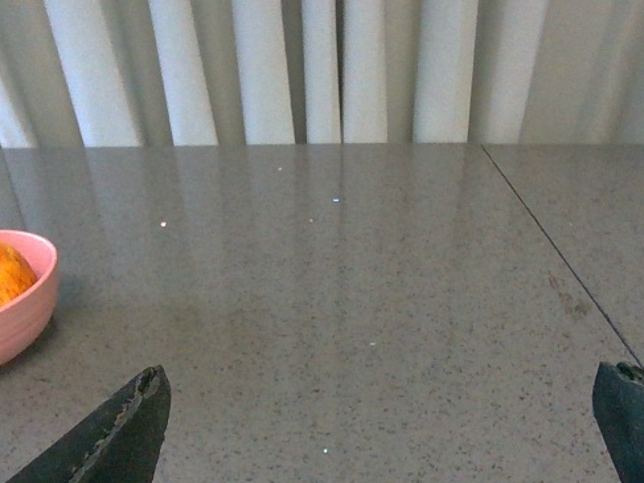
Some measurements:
Q1. Depth estimate for the point at (x=130, y=135), please. Measure in cm. Reply in plain English.
A1. The camera is separated from the point at (x=130, y=135) by 72.5 cm.

Q2. Range to the point at (x=441, y=277), in cm? Reply in plain English.
A2. The distance between the lens and the point at (x=441, y=277) is 42.2 cm.

Q3. At what distance from the camera does the point at (x=341, y=335) appear, in cm? Reply in plain English.
A3. From the lens, the point at (x=341, y=335) is about 35.9 cm away.

Q4. In this photo, does the point at (x=520, y=50) lie less than 44 cm from the point the shot was taken from? (Y/N)
A4. N

Q5. Which is nearer to the camera, would you say: the point at (x=599, y=339) or the point at (x=544, y=216)? Reply in plain English.
A5. Checking the point at (x=599, y=339) against the point at (x=544, y=216), the one with less depth is the point at (x=599, y=339).

Q6. Measure the point at (x=341, y=335) to the point at (x=599, y=339), straight line. Measure in cm. Reply in plain English.
A6. In the real scene, the point at (x=341, y=335) and the point at (x=599, y=339) are separated by 17.4 cm, point to point.

Q7. Find the distance between the point at (x=591, y=254) and the camera. Measure in cm. Reply in plain English.
A7. Relative to the camera, the point at (x=591, y=254) sits at a depth of 45.0 cm.

